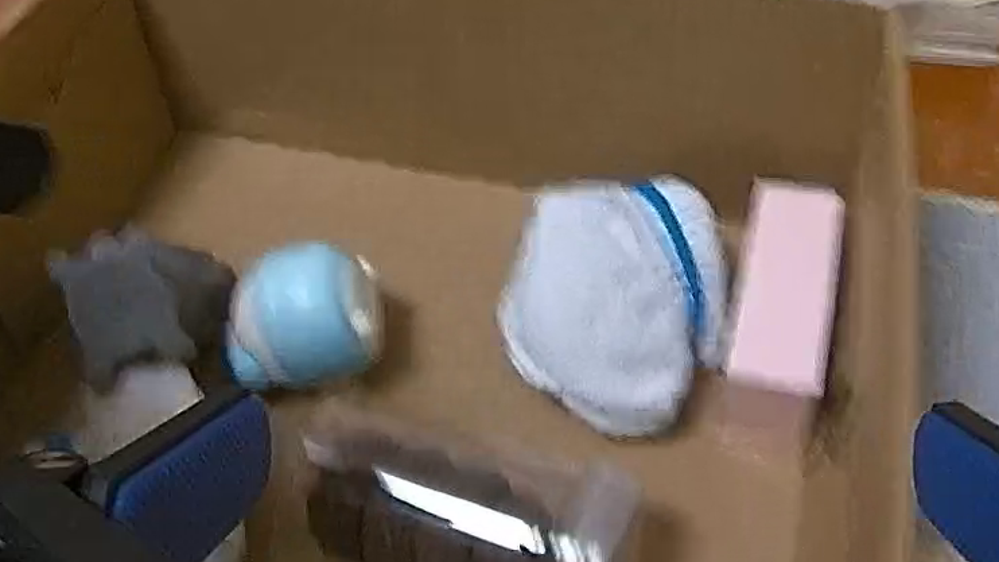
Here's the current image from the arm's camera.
> Give your best guess for how wide the white rolled sock is. Report lengths in cm.
7.3 cm
> When you look at this photo, can you tell me which of the two, the cookie jar or the pink box, is positioned farther away from the camera that took it?
The pink box
> What's the distance from my viewpoint to the white rolled sock? Report lengths in cm.
30.4 cm
> need distance the cookie jar located at [470, 528] to the pink box located at [782, 306]
Report lengths in cm.
11.8 cm
